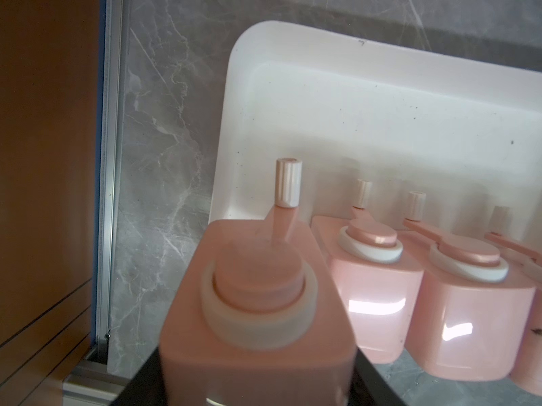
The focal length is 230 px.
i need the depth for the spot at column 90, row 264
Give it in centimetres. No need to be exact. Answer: Looks like 25 cm.
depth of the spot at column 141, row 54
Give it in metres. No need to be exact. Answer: It's roughly 0.18 m from the lens.
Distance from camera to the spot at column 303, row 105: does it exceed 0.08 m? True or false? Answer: true
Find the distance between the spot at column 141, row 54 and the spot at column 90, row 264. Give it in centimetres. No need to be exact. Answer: Close to 22 cm.
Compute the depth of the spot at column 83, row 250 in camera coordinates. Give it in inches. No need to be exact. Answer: About 9 in.
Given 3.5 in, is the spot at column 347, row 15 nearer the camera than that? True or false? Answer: false
